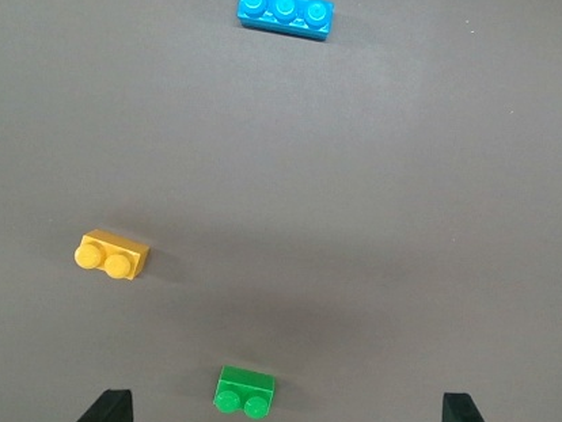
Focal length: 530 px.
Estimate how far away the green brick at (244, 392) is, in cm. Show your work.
Actual span ≈ 6.4 cm
Edges: (217, 386), (272, 399)
Apparent span = √((272 − 217)² + (399 − 386)²) = 57 px
Distance from the camera = focal length × actual span / apparent span = 530 × 6.4 / 57 = 59.5 cm
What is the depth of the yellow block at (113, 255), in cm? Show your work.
Actual span ≈ 6.7 cm
Edges: (80, 244), (143, 265)
Apparent span = √((143 − 80)² + (265 − 244)²) = 66 px
Distance from the camera = focal length × actual span / apparent span = 530 × 6.7 / 66 = 53.8 cm
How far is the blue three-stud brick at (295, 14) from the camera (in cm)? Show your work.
Actual span ≈ 9.3 cm
Edges: (240, 4), (332, 22)
Apparent span = √((332 − 240)² + (22 − 4)²) = 94 px
Distance from the camera = focal length × actual span / apparent span = 530 × 9.3 / 94 = 52.4 cm
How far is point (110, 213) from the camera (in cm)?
58.5
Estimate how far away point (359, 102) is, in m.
0.59
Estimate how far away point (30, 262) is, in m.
0.59
